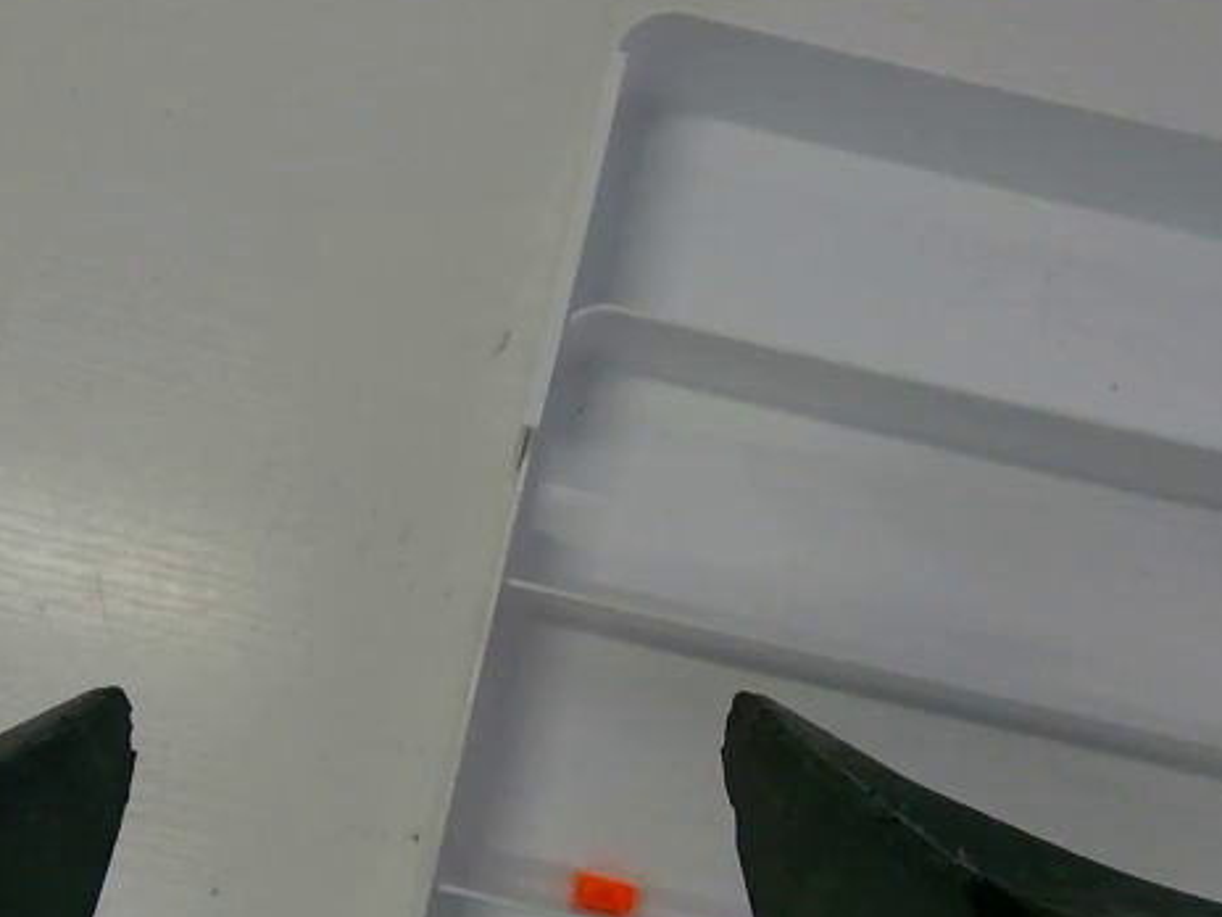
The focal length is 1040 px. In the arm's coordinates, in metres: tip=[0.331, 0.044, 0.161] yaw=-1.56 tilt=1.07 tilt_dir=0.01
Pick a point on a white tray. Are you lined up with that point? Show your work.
White tray: at (904, 449)
Where the gripper would land if it went straight down: (444, 756)
Gap right in the picture: about 0.139 m
Gap up in the picture: about 0.093 m
Picture right, in the arm's axes = (cos(yaw), sin(yaw)) = (cos(-1.56), sin(-1.56)) = (0.011, -1.000)
Picture up, in the arm's axes = (-sin(yaw), cos(yaw)) = (1.000, 0.011)
Move = gap right * picture right + gap up * picture up = 0.139 * (0.011, -1.000) + 0.093 * (1.000, 0.011) = (0.095, -0.138) m
Target = tip + move = (0.331, 0.044) + (0.095, -0.138) = (0.426, -0.094) m
Distance to move = sqrt(0.095^2 + (-0.138)^2) = 0.168 m
Lined up (within 0.02 m)? 0.168 >= 0.02, so no
